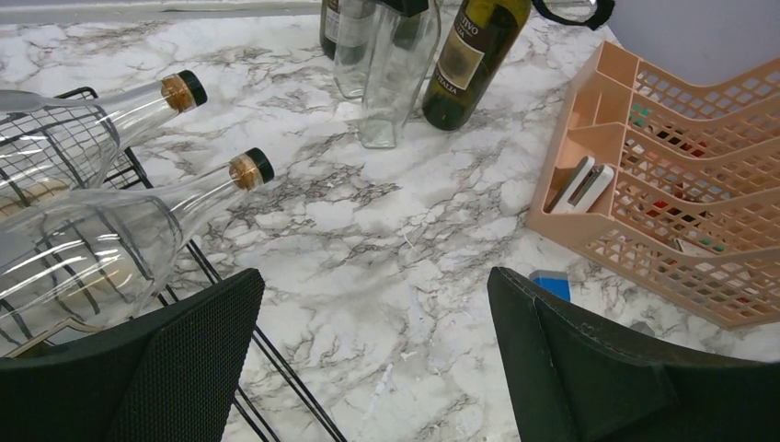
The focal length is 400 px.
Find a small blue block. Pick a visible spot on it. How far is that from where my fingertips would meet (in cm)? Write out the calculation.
Where the fingertips would meet: at (374, 276), depth ≈ 14.9 cm
Small blue block: at (559, 280), depth ≈ 49.2 cm
Forward = object depth - fingertip depth = 49.2 - 14.9 = 34.3 cm
Right of the fingertips ≈ 21.3 cm
Down from the fingertips ≈ 4.9 cm
Total distance = √(forward² + right² + down²) = √(34.3² + 21.3² + 4.9²) = 40.7 cm
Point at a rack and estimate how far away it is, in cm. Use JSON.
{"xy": [678, 227], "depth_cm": 56.3}
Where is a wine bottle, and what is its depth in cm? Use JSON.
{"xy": [488, 23], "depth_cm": 42.6}
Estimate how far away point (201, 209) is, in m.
0.289
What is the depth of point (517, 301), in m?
0.119
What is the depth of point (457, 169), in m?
0.556
